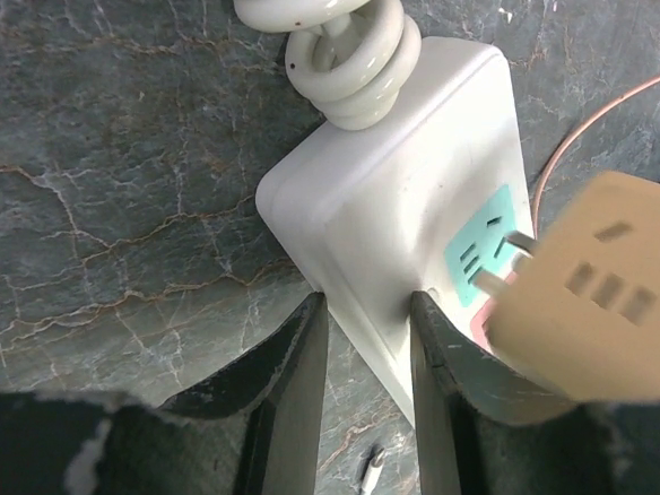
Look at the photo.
Query: What's the range from the camera to point 606,141? Use centimeters.
Result: 26.6
Query: What's the range from the camera to point 350,318? Use centimeters.
Result: 13.7
Query: What's the range from the camera to point 124,295? Use centimeters.
Result: 12.2
